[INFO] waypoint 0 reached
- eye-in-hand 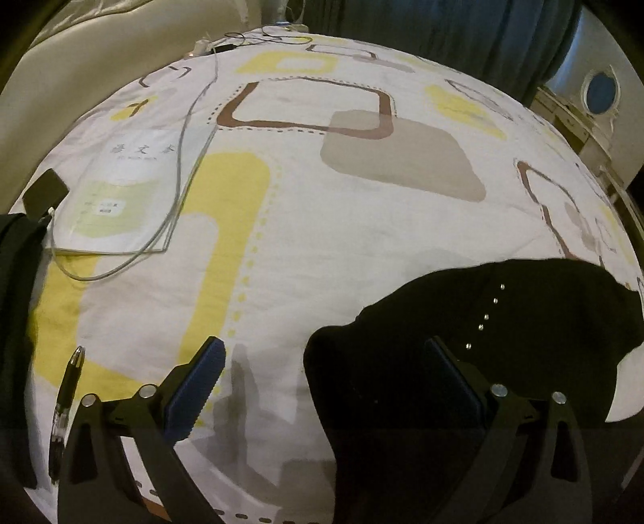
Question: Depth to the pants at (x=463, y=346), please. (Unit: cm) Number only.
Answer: 13.1

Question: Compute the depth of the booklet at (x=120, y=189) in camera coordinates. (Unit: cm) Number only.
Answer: 17.0

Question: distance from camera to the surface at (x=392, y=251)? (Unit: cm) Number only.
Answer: 17.1

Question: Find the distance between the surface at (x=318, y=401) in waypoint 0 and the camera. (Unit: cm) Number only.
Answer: 11.7

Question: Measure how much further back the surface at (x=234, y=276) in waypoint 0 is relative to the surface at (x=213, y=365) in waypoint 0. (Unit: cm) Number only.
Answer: 5.1

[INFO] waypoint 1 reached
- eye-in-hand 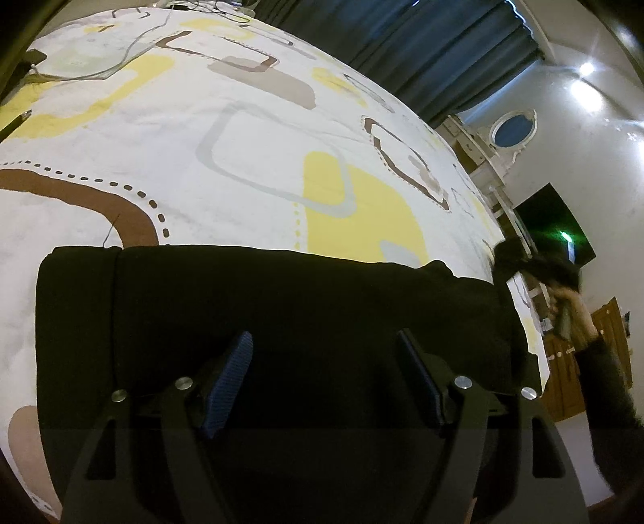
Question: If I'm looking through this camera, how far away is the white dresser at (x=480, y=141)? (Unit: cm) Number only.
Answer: 230.4

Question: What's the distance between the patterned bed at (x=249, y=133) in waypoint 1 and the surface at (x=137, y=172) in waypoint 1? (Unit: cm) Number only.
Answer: 12.4

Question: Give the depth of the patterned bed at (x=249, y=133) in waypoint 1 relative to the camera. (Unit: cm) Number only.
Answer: 21.0

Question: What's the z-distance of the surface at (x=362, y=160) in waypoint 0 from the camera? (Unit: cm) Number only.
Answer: 22.3

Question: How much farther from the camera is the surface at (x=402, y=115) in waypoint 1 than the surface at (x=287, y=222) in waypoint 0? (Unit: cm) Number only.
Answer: 72.1

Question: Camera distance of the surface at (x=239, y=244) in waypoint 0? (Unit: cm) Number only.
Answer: 16.0

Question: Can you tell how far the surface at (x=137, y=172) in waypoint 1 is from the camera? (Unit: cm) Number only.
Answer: 12.1

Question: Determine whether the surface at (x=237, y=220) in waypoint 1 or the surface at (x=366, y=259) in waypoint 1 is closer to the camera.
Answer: surface at (x=237, y=220) in waypoint 1

